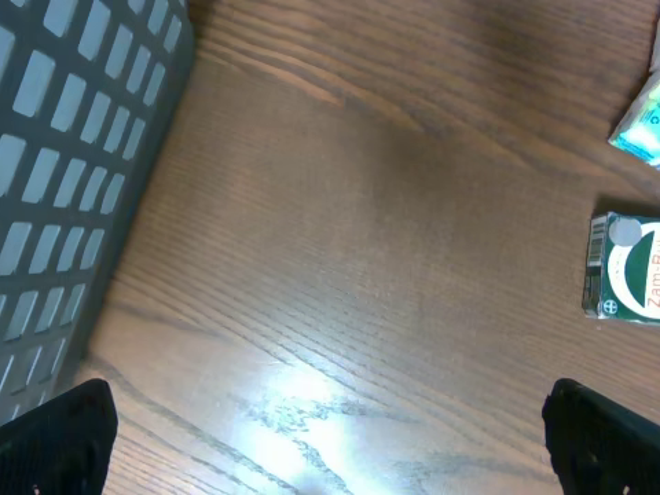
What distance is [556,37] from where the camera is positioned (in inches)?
11.67

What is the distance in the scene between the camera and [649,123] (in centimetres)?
26.4

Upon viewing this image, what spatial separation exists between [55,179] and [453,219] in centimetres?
23.0

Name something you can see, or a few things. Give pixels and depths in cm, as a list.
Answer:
- green box (655,270): 25.9 cm

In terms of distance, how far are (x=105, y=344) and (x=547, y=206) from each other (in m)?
0.321

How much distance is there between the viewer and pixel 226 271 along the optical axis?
0.313m

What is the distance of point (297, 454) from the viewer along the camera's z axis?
0.986ft

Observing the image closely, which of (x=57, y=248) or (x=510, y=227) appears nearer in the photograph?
(x=57, y=248)

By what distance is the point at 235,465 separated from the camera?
0.305 metres

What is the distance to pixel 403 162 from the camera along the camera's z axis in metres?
0.303

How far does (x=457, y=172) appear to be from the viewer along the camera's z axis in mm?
299

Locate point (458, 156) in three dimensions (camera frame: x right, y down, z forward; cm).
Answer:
(8.6, -6.1, 29.9)

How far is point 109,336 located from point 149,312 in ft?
0.115

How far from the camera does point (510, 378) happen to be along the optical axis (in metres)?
0.288

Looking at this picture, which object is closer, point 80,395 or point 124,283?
point 80,395

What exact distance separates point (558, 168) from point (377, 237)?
0.126 meters

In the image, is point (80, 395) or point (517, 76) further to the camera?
point (517, 76)

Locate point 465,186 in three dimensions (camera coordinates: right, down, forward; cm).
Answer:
(9.0, -4.1, 29.8)
